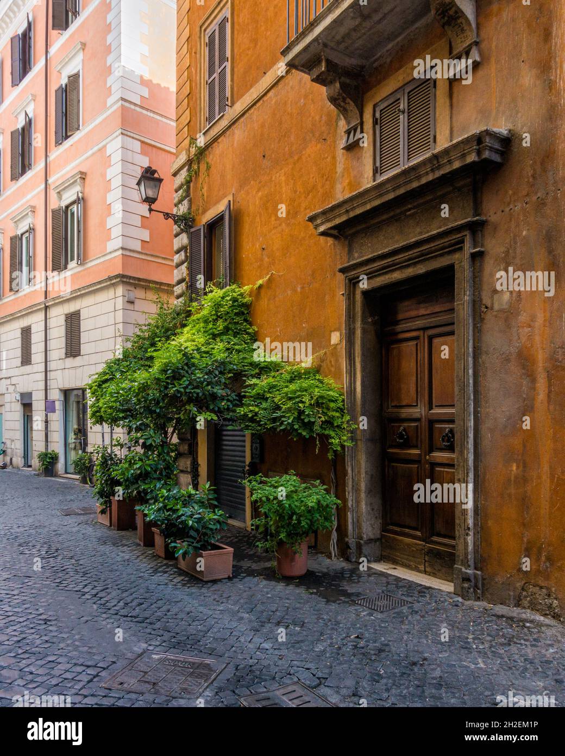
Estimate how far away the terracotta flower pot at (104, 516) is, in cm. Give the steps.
Edge pixels: (96, 504), (110, 526)
Actual size ≈ 46.5 cm
Size in the image = sqrt((110 - 96)^2 + (526 - 504)^2) = 26 px
Focal length ≈ 580 px
Distance = focal length * actual size / size in the image = 580 * 46.5 / 26 = 1037.3 cm
